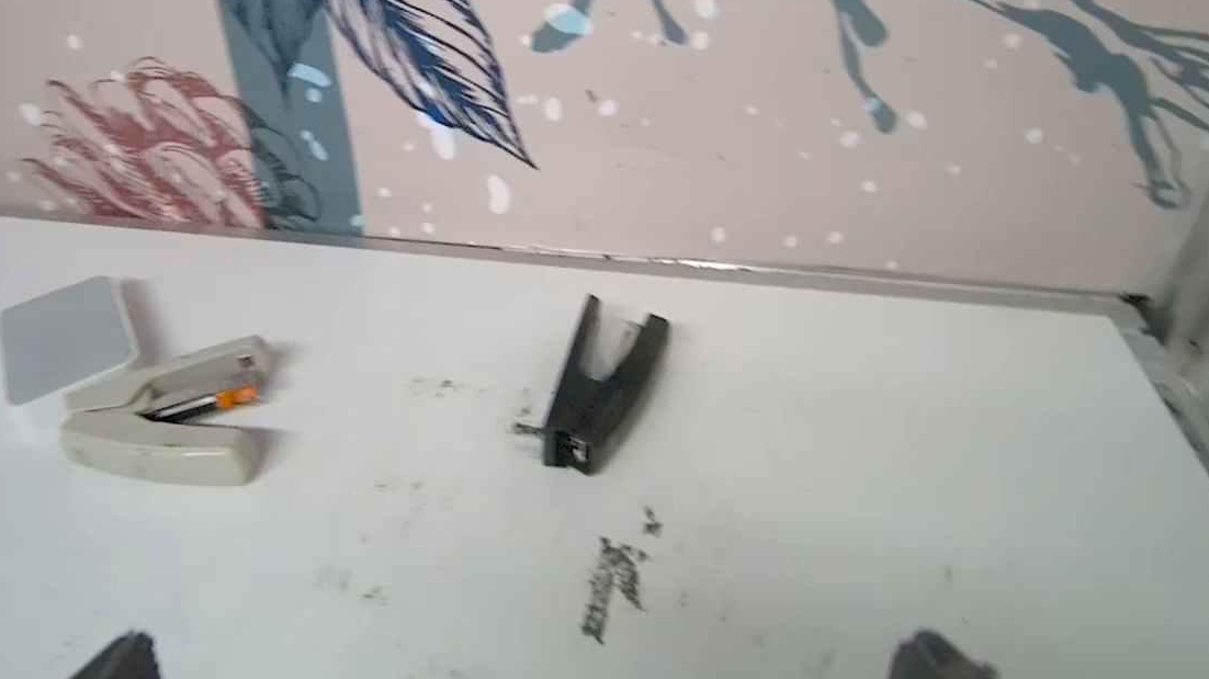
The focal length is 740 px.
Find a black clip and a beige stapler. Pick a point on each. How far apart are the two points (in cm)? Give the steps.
Black clip: pixel (594, 402), depth: about 37.9 cm
Beige stapler: pixel (133, 433), depth: about 37.5 cm
Difference in the image plane: about 23.5 cm
Depth difference = 37.9 - 37.5 = 0.4 cm
Total distance = sqrt(difference in the image plane^2 + depth difference^2) = sqrt(23.5^2 + 0.4^2) = 23.5 cm
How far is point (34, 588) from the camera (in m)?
0.340
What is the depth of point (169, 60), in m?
0.553
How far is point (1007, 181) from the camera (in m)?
0.468
